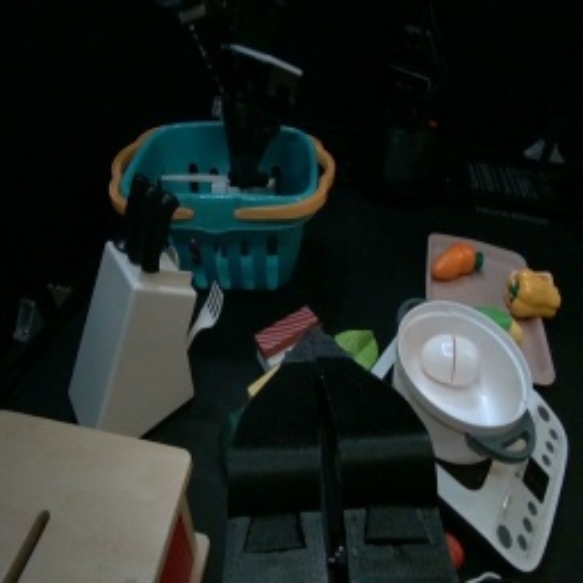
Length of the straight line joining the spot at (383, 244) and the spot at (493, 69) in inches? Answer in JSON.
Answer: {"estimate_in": 17.9}
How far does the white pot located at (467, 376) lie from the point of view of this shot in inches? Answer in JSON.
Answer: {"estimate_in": 13.6}
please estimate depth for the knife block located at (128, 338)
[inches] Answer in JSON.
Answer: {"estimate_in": 12.7}
